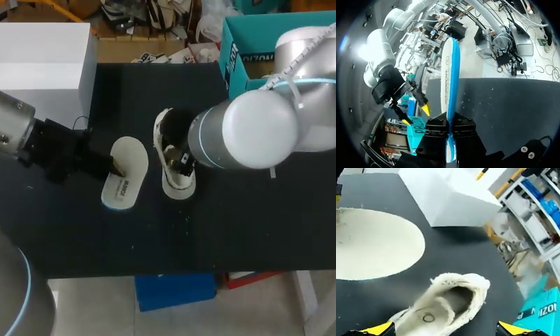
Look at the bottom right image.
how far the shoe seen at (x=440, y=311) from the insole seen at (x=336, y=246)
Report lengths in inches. 8.6
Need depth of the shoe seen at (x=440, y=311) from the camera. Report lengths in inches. 10.0
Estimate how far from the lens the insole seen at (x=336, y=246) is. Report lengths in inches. 4.0
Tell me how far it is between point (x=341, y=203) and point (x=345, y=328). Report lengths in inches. 13.6
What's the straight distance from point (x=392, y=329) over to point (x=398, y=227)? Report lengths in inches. 4.9
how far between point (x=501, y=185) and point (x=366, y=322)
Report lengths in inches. 96.3
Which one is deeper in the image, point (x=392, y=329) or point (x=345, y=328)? point (x=345, y=328)
